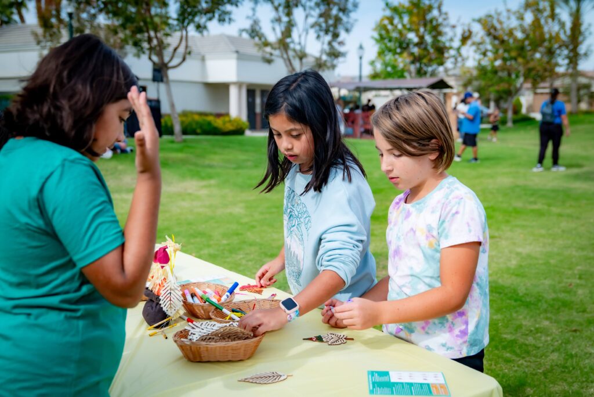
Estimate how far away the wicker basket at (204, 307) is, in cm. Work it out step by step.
Edge pixels: (180, 287), (227, 287)
Real size across the line of sight ≈ 18.0 cm
Size in pixels = 227 − 180 = 47 px
Focal length ≈ 550 px
Distance = focal length × real size ÷ size in pixels = 550 × 18.0 ÷ 47 = 210.6 cm
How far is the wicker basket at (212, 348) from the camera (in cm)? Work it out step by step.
Edge pixels: (173, 339), (259, 345)
Real size across the line of sight ≈ 26.2 cm
Size in pixels = √((259 − 173)² + (345 − 339)²) = 86 px
Distance = focal length × real size ÷ size in pixels = 550 × 26.2 ÷ 86 = 167.6 cm
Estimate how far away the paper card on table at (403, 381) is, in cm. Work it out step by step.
Edge pixels: (368, 382), (447, 384)
Real size across the line of sight ≈ 22.1 cm
Size in pixels = √((447 − 368)² + (384 − 382)²) = 79 px
Distance = focal length × real size ÷ size in pixels = 550 × 22.1 ÷ 79 = 153.9 cm
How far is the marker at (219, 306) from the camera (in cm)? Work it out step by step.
Edge pixels: (202, 295), (239, 320)
Real size across the line of sight ≈ 16.3 cm
Size in pixels = √((239 − 202)² + (320 − 295)²) = 45 px
Distance = focal length × real size ÷ size in pixels = 550 × 16.3 ÷ 45 = 199.2 cm
